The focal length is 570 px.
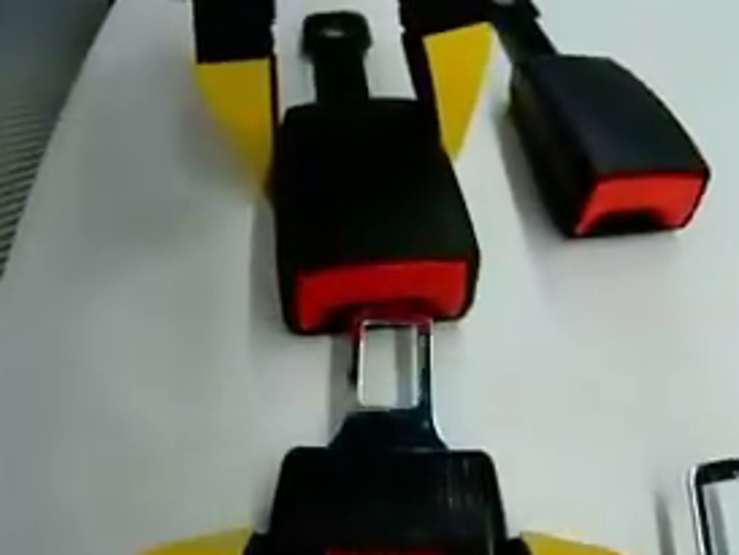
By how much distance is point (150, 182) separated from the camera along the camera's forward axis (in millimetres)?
190

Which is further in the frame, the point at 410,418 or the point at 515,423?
the point at 515,423

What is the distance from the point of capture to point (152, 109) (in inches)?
8.33

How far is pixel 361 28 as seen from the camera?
0.231 m

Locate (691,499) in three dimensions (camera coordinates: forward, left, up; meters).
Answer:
(0.128, -0.086, -0.060)

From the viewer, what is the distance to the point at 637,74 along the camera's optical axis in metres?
0.236

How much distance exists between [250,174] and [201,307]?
0.175ft

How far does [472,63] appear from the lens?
0.540 ft

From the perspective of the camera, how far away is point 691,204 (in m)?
0.170

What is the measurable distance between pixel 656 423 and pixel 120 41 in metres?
0.271

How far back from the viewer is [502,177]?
0.641 ft

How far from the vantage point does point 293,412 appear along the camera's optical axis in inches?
5.81

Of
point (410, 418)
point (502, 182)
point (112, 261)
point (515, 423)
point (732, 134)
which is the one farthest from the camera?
point (732, 134)

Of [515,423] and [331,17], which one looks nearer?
[515,423]

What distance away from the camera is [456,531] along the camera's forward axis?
0.334 feet

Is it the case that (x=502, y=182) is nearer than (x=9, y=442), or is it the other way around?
(x=9, y=442)

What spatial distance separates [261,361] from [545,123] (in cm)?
11.8

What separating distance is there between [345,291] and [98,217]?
9.6cm

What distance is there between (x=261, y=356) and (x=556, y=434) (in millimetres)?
84

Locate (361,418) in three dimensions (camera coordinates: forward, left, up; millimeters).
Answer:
(127, 2, -32)

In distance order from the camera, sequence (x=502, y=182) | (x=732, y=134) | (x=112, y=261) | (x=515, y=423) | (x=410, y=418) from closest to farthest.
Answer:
1. (x=410, y=418)
2. (x=515, y=423)
3. (x=112, y=261)
4. (x=502, y=182)
5. (x=732, y=134)

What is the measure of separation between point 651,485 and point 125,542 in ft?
0.458

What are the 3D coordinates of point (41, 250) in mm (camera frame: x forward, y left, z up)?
(173, 112, 8)
